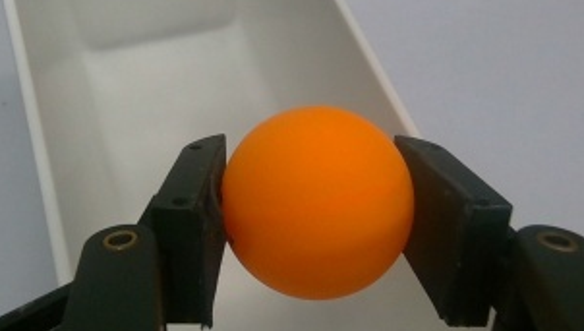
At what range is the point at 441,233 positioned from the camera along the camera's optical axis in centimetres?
8.5

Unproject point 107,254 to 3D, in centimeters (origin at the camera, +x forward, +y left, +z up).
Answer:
(6.7, 3.0, -1.5)

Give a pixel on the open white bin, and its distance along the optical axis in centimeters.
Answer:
(147, 57), 22.8 centimeters

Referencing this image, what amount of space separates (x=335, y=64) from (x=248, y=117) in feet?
0.277

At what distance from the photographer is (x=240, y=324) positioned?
0.184 meters

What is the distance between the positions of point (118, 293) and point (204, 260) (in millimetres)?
21

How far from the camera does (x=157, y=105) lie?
21.7 cm

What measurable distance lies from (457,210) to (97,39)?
0.673 ft

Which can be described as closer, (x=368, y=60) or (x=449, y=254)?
(x=449, y=254)

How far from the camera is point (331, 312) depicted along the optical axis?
0.189 meters

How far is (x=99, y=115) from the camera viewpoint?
0.208 m

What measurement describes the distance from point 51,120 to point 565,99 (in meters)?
0.268

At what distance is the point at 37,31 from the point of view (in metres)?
0.141

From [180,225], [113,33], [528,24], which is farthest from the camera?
[528,24]

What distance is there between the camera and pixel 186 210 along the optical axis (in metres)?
0.075

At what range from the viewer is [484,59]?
0.259 meters

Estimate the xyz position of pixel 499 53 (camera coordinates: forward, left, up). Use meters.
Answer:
(0.262, -0.126, 0.068)

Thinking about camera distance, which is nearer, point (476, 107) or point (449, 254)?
point (449, 254)
